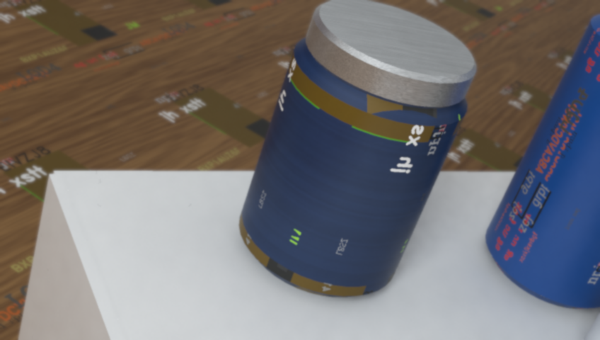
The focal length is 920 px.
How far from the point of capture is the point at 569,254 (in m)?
0.445

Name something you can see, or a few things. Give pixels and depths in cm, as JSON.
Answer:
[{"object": "jar", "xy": [354, 146], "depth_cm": 36.9}]

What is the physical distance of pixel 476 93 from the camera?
4.905 ft

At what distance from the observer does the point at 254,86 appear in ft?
4.186

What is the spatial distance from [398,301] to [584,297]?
0.100 meters

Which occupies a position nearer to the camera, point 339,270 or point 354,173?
point 354,173

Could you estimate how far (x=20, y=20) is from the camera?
1.234 m

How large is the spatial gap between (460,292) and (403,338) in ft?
0.184

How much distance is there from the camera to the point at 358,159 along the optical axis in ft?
1.220

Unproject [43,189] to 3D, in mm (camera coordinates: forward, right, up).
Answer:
(936, -262, -20)

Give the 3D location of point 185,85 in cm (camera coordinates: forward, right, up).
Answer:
(121.8, -15.3, 11.3)

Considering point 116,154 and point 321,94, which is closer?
point 321,94

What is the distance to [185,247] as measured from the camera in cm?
41.6

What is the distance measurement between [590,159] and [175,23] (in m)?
1.030

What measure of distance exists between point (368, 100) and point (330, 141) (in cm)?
2.4

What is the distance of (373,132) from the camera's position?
0.365 m

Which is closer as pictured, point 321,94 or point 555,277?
point 321,94

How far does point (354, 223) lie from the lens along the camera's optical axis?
15.26 inches
